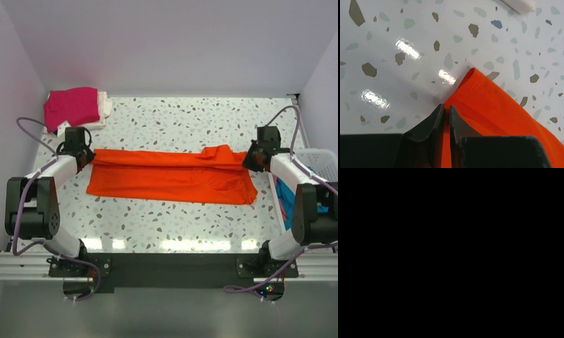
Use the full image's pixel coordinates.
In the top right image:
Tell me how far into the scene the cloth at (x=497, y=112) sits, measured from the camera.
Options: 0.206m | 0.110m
0.206m

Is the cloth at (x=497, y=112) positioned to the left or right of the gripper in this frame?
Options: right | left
right

